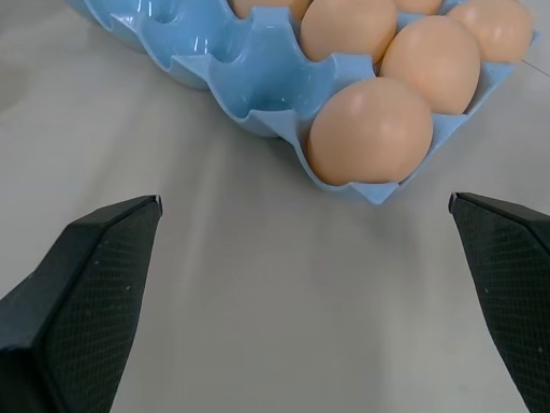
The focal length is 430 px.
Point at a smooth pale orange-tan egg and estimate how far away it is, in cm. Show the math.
Position in the image: (372, 132)
Opposite edges: (309, 134), (431, 127)
Size in the image = √((431 - 309)² + (134 - 127)²) = 122 px
Real size ≈ 4.4 cm
Depth = focal length · real size / size in the image = 430 · 4.4 / 122 = 15.5 cm
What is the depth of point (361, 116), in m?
0.155
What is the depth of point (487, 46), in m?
0.192
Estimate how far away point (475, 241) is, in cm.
9.4
